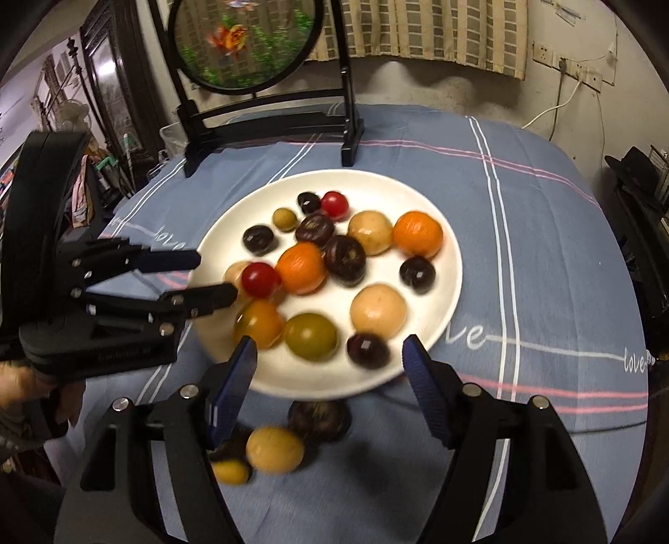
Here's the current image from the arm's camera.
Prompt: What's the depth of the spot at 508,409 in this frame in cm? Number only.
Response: 6.4

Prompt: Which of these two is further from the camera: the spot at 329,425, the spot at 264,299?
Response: spot at 264,299

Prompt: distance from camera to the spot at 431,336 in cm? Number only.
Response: 16.5

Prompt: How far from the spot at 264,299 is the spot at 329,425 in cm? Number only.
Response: 10.9

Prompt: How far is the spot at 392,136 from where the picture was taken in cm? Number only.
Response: 39.4

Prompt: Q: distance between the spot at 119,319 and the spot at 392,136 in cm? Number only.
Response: 45.2

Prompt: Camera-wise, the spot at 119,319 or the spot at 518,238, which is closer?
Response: spot at 119,319

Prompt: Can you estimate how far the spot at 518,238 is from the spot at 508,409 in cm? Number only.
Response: 23.4

